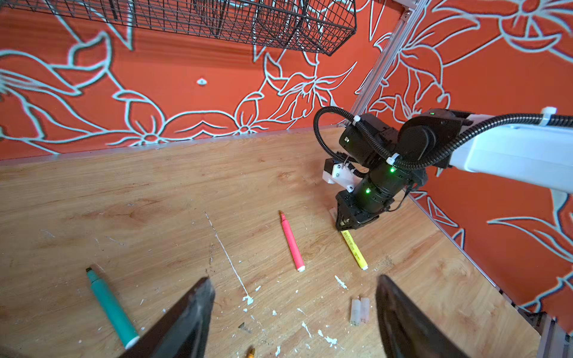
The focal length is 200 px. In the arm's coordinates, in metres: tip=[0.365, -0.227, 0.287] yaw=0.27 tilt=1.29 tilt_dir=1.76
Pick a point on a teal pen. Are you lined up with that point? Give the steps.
Teal pen: at (109, 306)
Spot straight below the gripper: below the picture
Error right in the picture ≈ -0.170 m
Error up in the picture ≈ 0.046 m
Picture right, in the arm's axes = (cos(yaw), sin(yaw)) = (cos(0.27), sin(0.27)) = (0.964, 0.267)
Picture up, in the arm's axes = (-sin(yaw), cos(yaw)) = (-0.267, 0.964)
Move = error right × picture right + error up × picture up = -0.170 × (0.964, 0.267) + 0.046 × (-0.267, 0.964) = (-0.176, -0.001) m
New position = tip + move = (0.365, -0.227) + (-0.176, -0.001) = (0.189, -0.228) m
Distance to move = √((-0.176)² + (-0.001)²) = 0.176 m
Lined up (within 0.02 m)? 0.176 ≥ 0.02, so no
